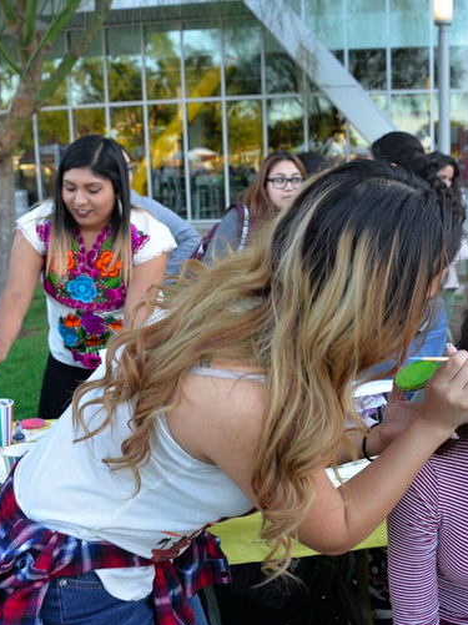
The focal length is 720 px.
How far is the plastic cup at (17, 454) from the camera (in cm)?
203.9
